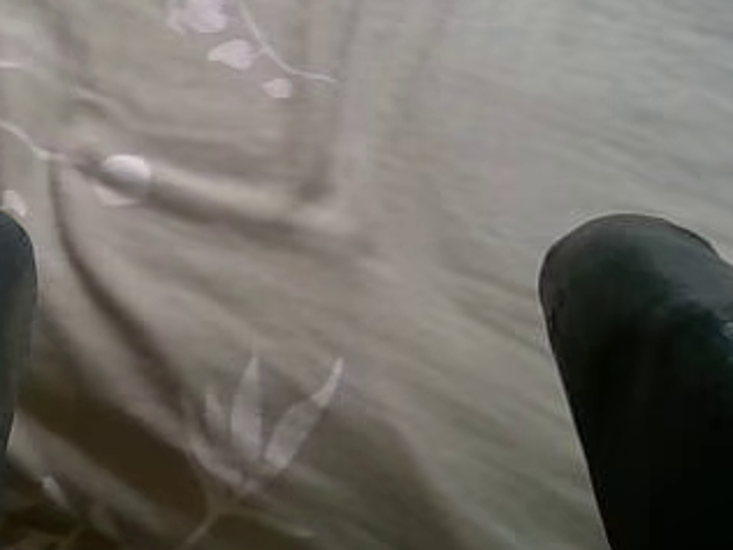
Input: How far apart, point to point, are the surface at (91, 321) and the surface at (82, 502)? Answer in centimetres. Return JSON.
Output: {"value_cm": 6.6}
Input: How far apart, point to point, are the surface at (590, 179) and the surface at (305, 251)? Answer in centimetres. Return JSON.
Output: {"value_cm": 10.3}
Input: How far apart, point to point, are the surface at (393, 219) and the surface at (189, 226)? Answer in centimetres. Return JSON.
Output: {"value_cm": 7.0}
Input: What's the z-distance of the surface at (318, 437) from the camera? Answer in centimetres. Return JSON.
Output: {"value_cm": 30.2}
